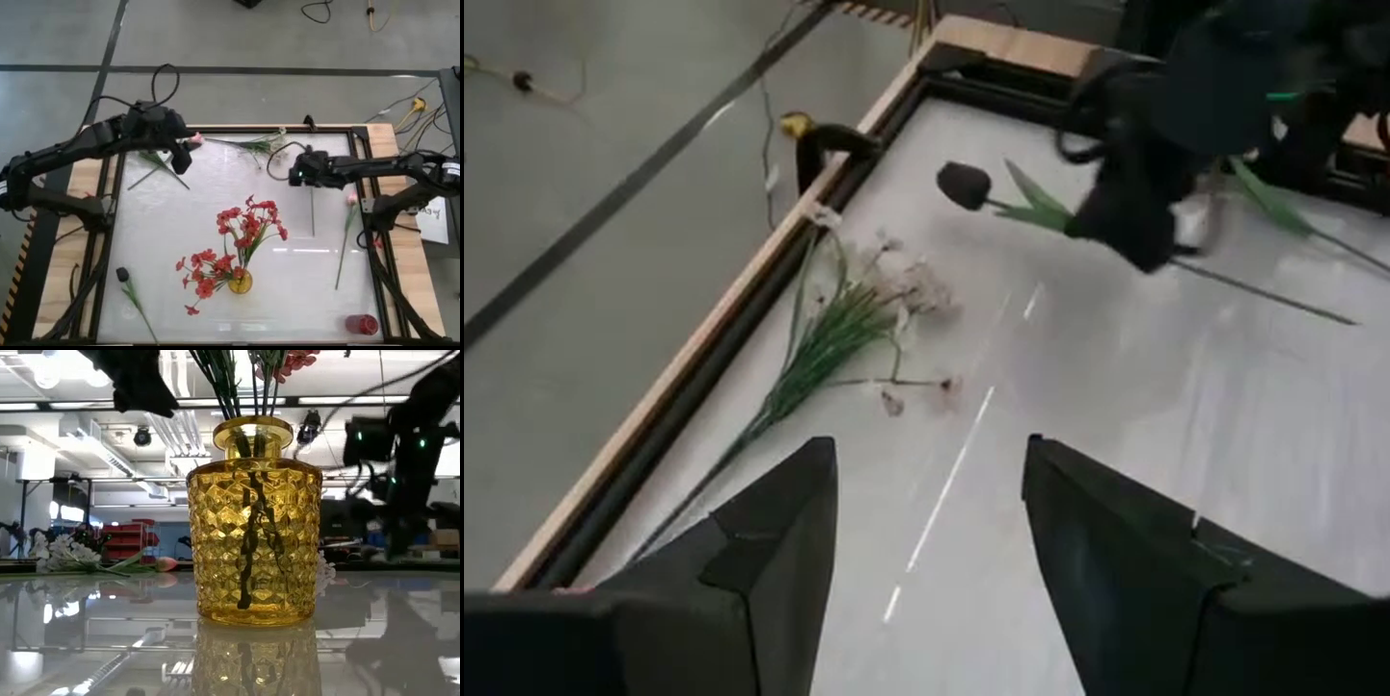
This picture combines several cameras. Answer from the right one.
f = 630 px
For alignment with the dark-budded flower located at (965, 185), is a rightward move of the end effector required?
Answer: yes
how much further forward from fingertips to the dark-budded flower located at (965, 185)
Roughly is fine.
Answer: 43 centimeters
